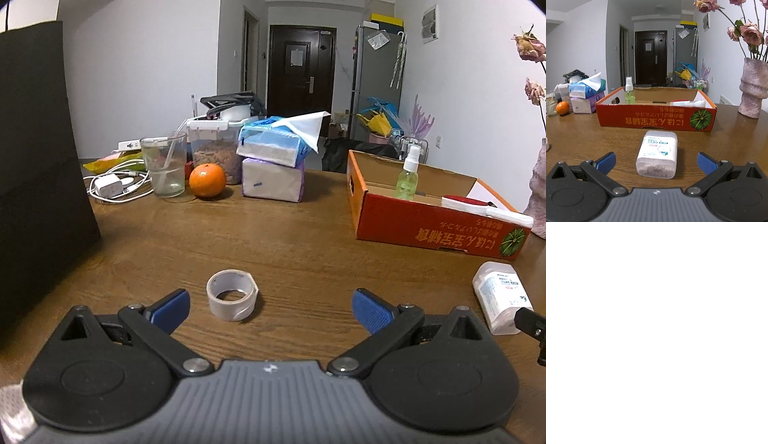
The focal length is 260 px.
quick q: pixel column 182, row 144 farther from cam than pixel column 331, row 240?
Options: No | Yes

Yes

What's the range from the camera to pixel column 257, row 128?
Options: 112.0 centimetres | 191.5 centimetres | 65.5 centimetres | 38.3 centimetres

38.3 centimetres

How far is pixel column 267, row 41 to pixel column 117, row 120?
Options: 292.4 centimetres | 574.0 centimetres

292.4 centimetres

